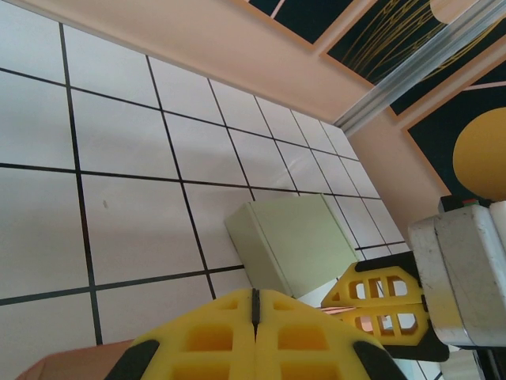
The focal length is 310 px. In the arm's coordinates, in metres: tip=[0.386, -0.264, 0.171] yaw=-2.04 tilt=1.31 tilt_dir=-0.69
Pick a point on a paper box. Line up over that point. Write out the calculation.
Paper box: at (63, 367)
Spot straight below the gripper: below the picture
Error right in the picture ≈ -0.017 m
Error up in the picture ≈ 0.012 m
Picture right, in the arm's axes = (cos(yaw), sin(yaw)) = (cos(-2.04), sin(-2.04)) = (-0.452, -0.892)
Picture up, in the arm's axes = (-sin(yaw), cos(yaw)) = (0.892, -0.452)
Move = error right · picture right + error up · picture up = -0.017 · (-0.452, -0.892) + 0.012 · (0.892, -0.452) = (0.018, 0.010) m
Target = tip + move = (0.386, -0.264) + (0.018, 0.010) = (0.404, -0.254) m
Distance to move = √(0.018² + 0.010²) = 0.021 m
Already lined up (within 0.02 m)? 0.021 ≥ 0.02, so no
